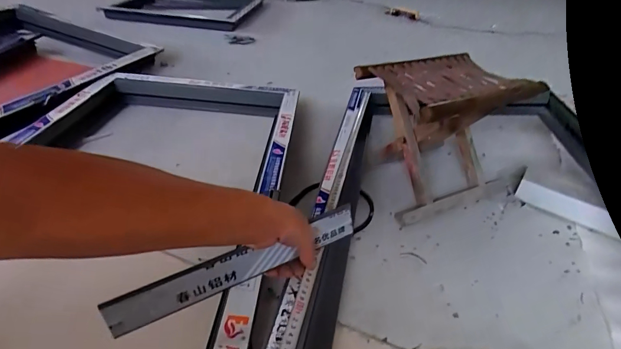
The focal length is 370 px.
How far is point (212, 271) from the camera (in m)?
0.45
